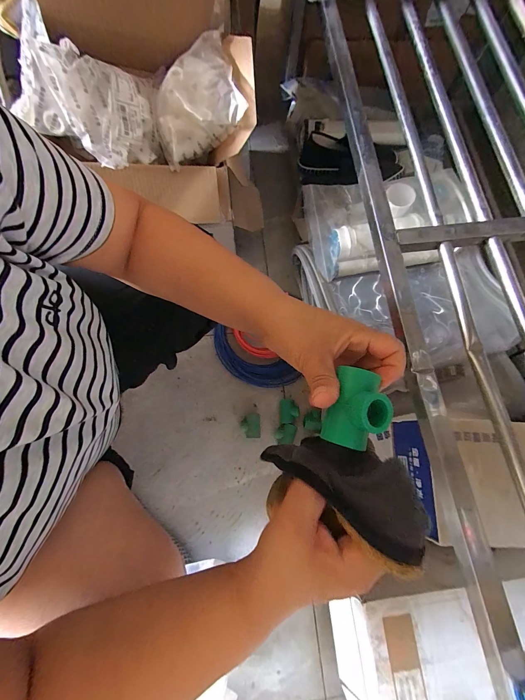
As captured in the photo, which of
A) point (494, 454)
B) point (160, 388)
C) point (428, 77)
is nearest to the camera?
point (494, 454)

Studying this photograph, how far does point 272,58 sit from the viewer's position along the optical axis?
90.5 cm

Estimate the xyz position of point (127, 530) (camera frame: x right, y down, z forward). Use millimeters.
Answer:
(-153, 205, 317)

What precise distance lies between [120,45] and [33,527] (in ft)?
2.267

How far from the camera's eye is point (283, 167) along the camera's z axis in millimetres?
947

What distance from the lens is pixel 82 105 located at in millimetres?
414

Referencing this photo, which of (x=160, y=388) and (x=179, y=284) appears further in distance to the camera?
(x=160, y=388)

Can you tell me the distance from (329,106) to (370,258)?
0.490 metres

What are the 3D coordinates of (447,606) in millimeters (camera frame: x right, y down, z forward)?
(248, 342, 373)

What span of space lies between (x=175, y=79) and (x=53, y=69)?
17.3 centimetres

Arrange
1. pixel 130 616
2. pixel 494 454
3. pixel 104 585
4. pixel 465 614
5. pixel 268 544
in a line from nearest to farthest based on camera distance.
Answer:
pixel 268 544
pixel 130 616
pixel 104 585
pixel 465 614
pixel 494 454

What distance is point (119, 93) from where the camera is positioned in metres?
0.435

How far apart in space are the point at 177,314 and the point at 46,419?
0.278 meters

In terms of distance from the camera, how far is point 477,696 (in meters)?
0.351

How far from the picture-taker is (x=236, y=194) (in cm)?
69.2

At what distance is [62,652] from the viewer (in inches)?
7.88

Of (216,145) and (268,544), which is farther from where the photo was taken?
(216,145)

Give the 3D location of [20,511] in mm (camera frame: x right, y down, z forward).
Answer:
(-171, 114, 198)

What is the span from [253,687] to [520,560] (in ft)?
1.866

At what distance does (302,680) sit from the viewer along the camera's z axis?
574 mm

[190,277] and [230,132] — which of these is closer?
[190,277]

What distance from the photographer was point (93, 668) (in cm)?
18.9

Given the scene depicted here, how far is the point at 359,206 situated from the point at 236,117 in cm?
34.0
